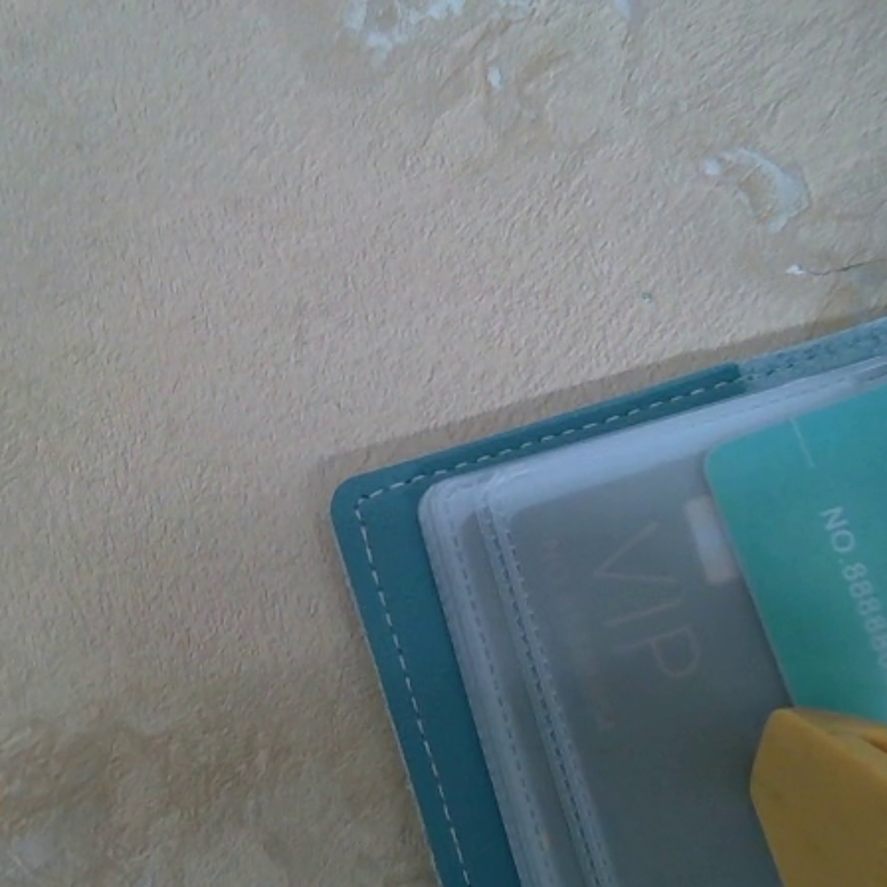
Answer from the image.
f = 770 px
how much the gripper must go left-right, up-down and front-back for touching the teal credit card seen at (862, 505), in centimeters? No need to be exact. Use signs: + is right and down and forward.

[6, -3, 1]

